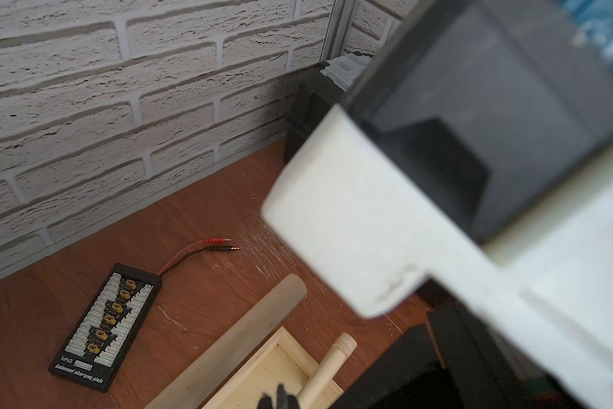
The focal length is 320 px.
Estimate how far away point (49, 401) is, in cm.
36.5
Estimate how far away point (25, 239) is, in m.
0.462
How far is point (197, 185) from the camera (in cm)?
58.4
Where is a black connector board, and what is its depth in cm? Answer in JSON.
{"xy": [93, 351], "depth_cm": 38.5}
